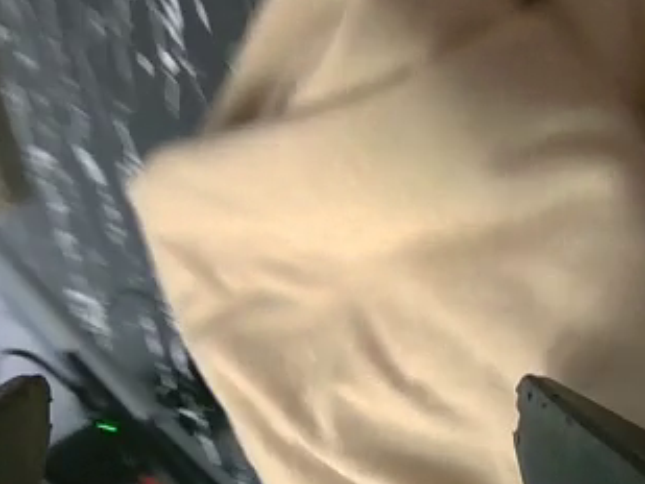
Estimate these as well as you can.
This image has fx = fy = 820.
For pixel (142, 36) versus pixel (199, 445), closer to the camera is pixel (142, 36).
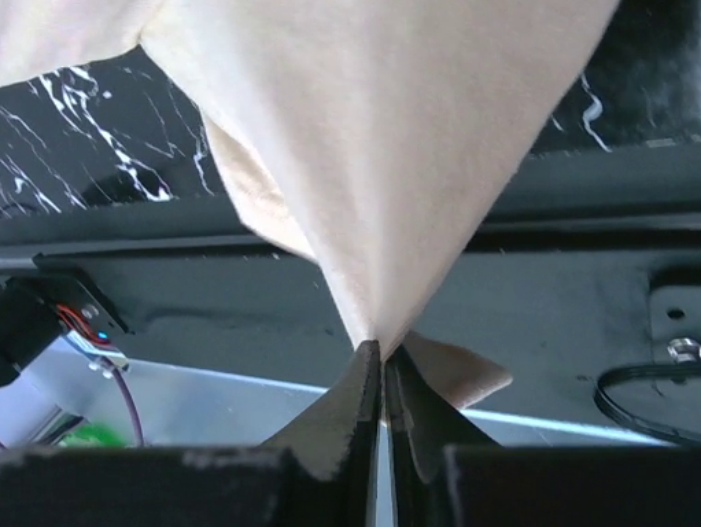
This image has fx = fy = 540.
For pixel (296, 402) versus pixel (539, 128), closer to the camera is pixel (539, 128).
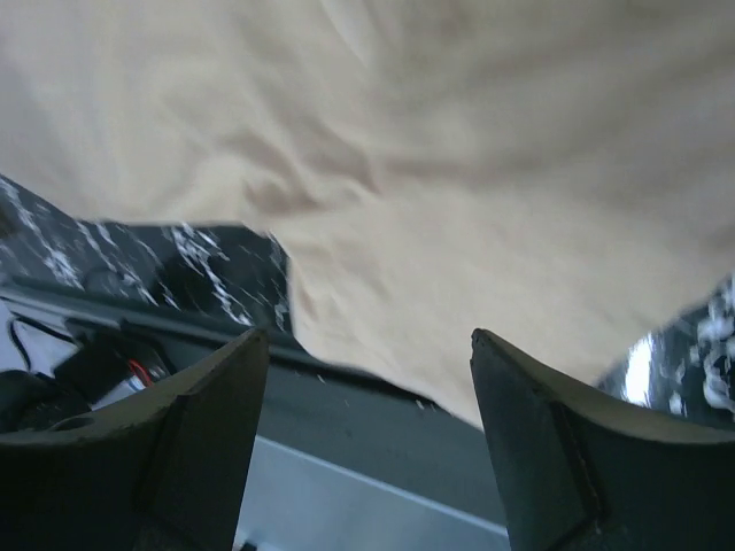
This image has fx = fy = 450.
For pixel (602, 281) versus pixel (380, 396), closer to the camera is pixel (602, 281).
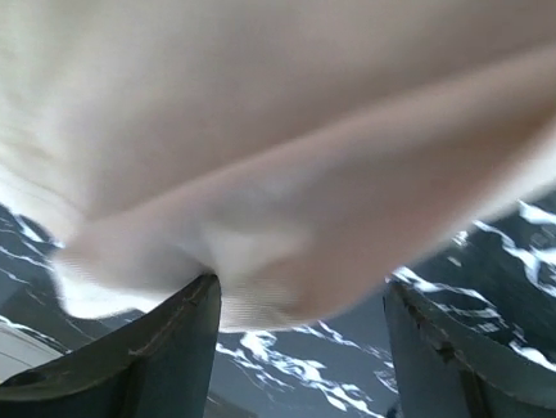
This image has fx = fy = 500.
For pixel (3, 166) versus pixel (471, 180), closer to the camera is pixel (471, 180).
